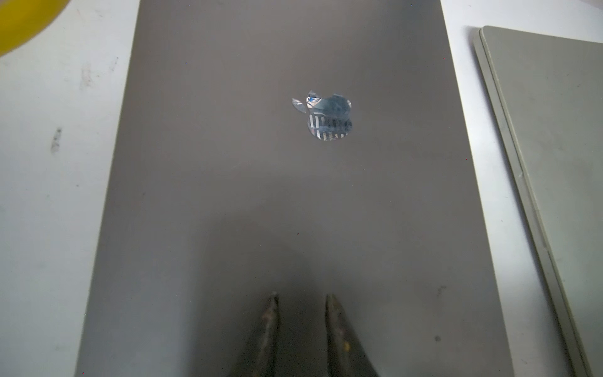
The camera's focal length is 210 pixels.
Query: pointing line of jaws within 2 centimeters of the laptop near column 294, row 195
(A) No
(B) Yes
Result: A
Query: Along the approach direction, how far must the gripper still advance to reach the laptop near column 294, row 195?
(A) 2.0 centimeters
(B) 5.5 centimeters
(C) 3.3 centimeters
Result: C
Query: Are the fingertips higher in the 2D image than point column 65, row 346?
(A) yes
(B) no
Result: A
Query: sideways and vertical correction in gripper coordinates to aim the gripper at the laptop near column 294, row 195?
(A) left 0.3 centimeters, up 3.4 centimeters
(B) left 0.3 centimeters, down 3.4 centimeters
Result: A
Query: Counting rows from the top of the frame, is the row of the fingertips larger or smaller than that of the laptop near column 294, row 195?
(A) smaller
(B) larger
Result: B
